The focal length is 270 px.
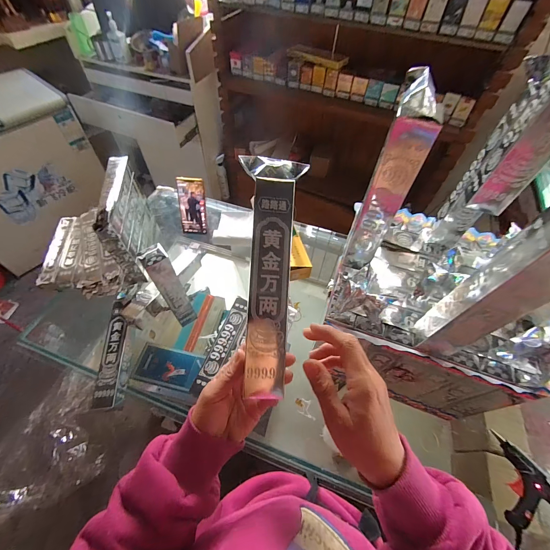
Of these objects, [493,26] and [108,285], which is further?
[493,26]

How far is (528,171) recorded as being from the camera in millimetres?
320

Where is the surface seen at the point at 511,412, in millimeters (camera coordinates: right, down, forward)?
(540, 315, 607)

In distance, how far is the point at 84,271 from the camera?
64.5cm

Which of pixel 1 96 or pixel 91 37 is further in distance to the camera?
pixel 91 37

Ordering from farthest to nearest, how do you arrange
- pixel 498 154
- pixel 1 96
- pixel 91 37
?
pixel 91 37
pixel 1 96
pixel 498 154

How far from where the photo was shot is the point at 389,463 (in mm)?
228

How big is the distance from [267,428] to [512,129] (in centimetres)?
72.3

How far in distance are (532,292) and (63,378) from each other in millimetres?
1400

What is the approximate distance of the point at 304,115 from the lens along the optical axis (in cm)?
145.0

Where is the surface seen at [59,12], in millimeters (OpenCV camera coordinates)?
(-1142, -1381, 1461)

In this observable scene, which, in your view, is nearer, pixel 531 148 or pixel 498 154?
pixel 531 148

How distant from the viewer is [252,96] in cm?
144.9

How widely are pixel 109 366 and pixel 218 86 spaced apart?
1.455m

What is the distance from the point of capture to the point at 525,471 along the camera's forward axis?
1.506 ft

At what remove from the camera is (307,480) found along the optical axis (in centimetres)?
39.4

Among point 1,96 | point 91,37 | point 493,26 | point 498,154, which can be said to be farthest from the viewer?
point 91,37

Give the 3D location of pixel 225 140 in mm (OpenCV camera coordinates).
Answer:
(-290, -781, 1600)

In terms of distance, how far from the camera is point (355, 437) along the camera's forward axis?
0.231 m

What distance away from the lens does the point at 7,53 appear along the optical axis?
146.8cm

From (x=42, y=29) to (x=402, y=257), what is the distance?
2.117 m

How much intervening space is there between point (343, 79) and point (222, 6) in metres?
0.588

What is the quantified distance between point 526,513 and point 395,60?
157.3cm
